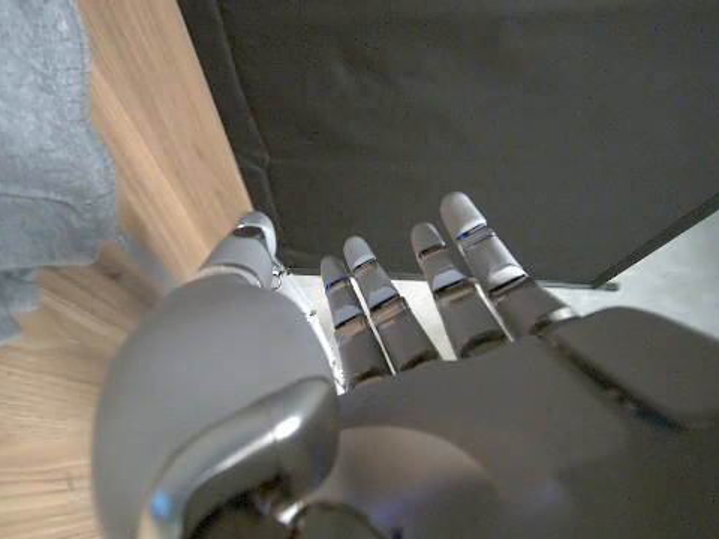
For this image, determine the depth of the point at [427, 53].

Approx. 16.4 inches.

Locate the dark curtain and estimate the distance from the camera (inches).

[496, 105], 18.4 inches

